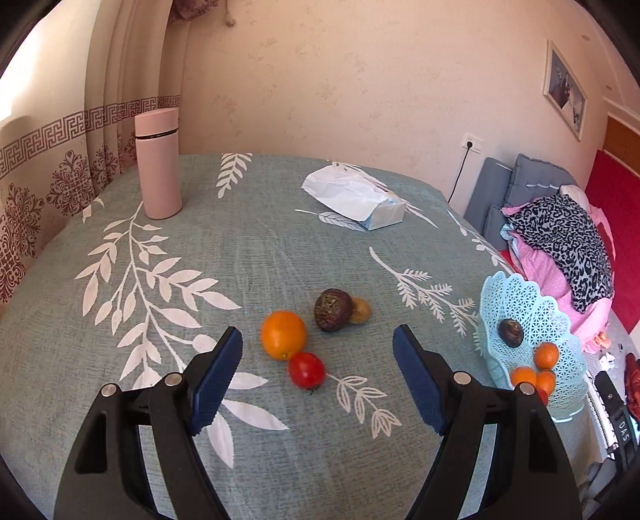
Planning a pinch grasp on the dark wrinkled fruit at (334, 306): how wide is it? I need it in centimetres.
3.4 cm
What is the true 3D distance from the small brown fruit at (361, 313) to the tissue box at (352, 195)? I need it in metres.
0.199 m
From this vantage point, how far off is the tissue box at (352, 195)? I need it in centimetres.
35.8 cm
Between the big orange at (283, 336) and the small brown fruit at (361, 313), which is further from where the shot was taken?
the small brown fruit
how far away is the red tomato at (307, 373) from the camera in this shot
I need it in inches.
6.7 in
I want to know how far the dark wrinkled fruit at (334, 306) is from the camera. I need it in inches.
8.4 in
